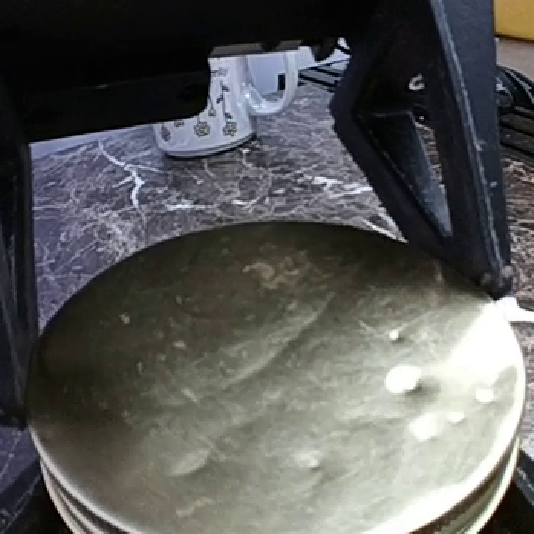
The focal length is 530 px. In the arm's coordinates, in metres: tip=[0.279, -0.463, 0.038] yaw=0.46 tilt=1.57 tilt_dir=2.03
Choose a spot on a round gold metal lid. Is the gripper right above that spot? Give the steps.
Round gold metal lid: at (271, 389)
Going straight down, the gripper lands at: (281, 472)
Gap right in the image ≈ 0.001 m
Gap up in the image ≈ -0.008 m, after correcting for the viewing angle (in raw pixels, the point is above the landing spot)
Image right, in the arm's axes = (cos(yaw), sin(yaw)) = (cos(0.46), sin(0.46)) = (0.896, 0.444)
Image up, in the arm's axes = (-sin(yaw), cos(yaw)) = (-0.444, 0.896)
Move = gap right * image right + gap up * image up = 0.001 * (0.896, 0.444) + (-0.008) * (-0.444, 0.896) = (0.004, -0.007) m
New position = tip + move = (0.279, -0.463) + (0.004, -0.007) = (0.283, -0.470) m
Distance to move = sqrt(0.004^2 + (-0.007)^2) = 0.008 m
Lined up (within 0.02 m)? 0.008 < 0.02, so yes
